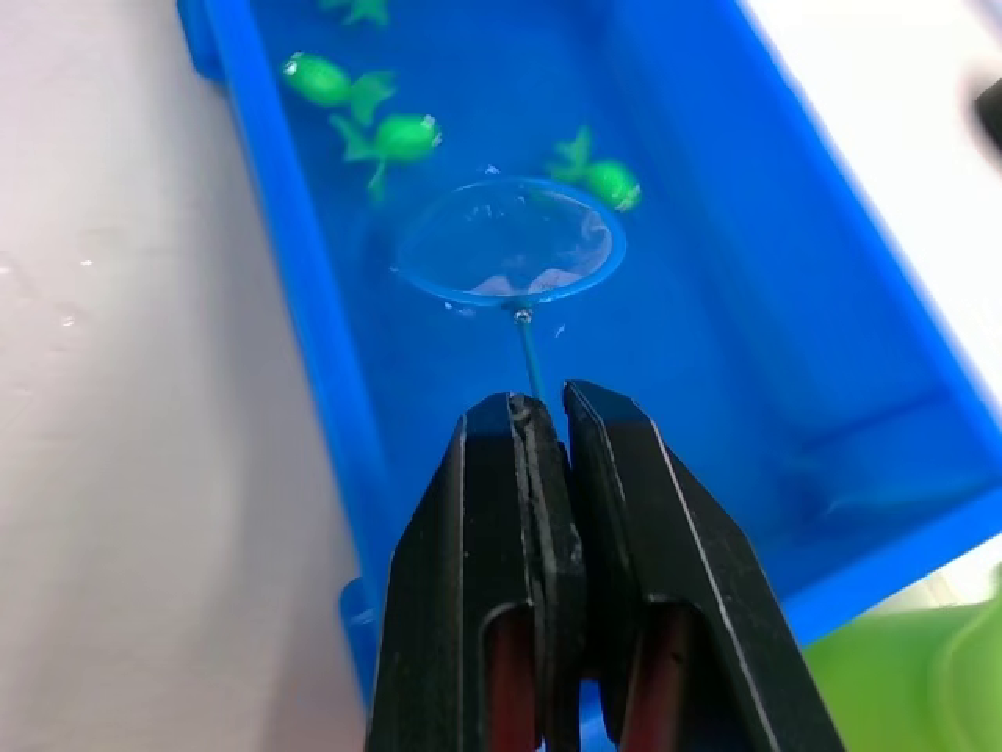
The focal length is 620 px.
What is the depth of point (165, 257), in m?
0.20
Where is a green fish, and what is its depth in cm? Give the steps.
Position in the image: (315, 77)
Opposite edges: (283, 77), (386, 100)
Span in pixels = sqrt((386 - 283)**2 + (100 - 77)**2) = 106 px
Real span ~ 3.6 cm
Depth = focal length * real span / span in pixels = 620 * 3.6 / 106 = 21.1 cm
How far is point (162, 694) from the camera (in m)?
0.15
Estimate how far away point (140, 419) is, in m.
0.18
